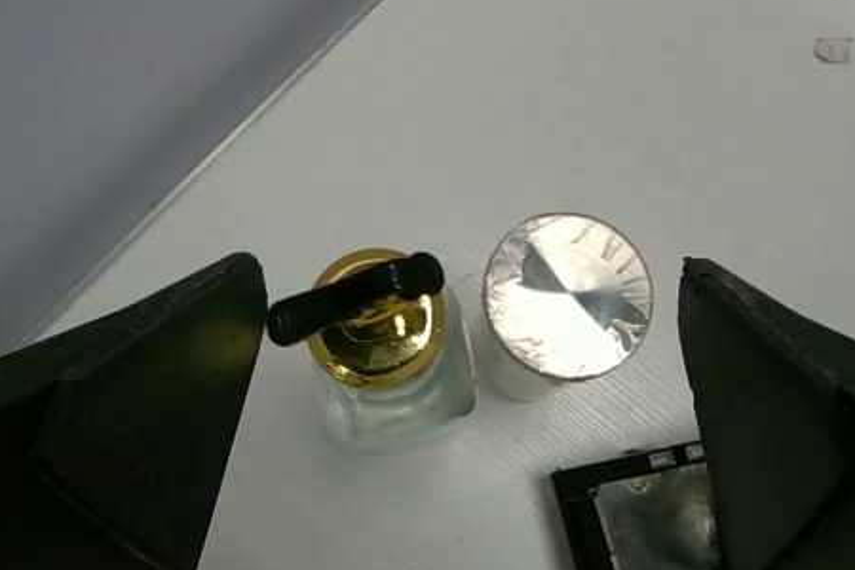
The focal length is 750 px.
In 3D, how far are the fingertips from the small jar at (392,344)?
0.055 m.
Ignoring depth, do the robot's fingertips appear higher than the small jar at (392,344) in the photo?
Yes.
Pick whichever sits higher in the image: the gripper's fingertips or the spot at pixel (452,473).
The gripper's fingertips.
